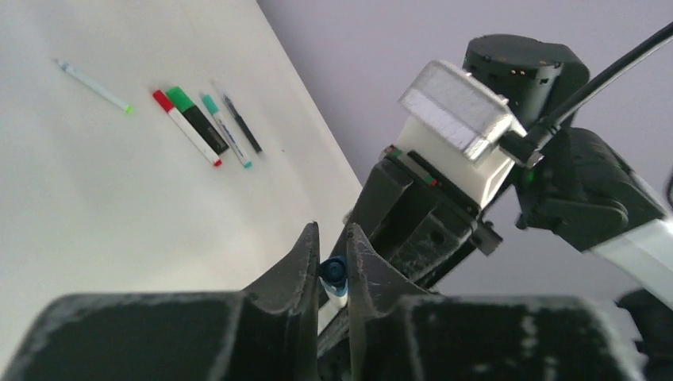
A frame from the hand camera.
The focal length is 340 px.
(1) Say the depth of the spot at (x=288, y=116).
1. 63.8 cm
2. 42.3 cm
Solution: 1. 63.8 cm
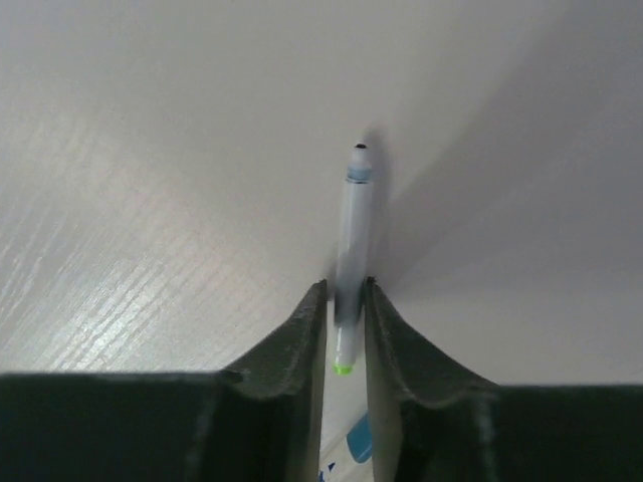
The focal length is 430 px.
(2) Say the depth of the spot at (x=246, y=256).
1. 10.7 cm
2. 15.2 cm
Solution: 2. 15.2 cm
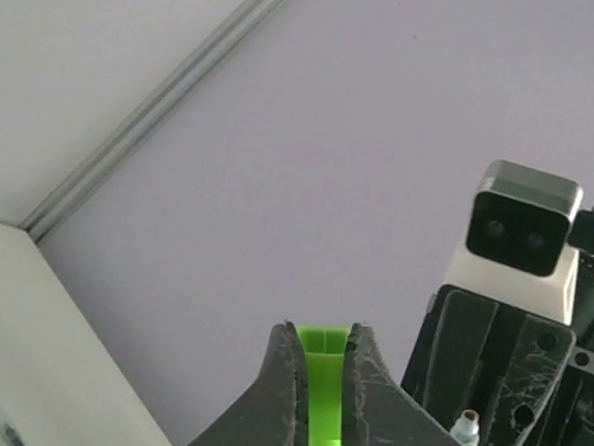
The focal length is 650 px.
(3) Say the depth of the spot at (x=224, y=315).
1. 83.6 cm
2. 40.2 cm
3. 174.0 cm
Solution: 1. 83.6 cm
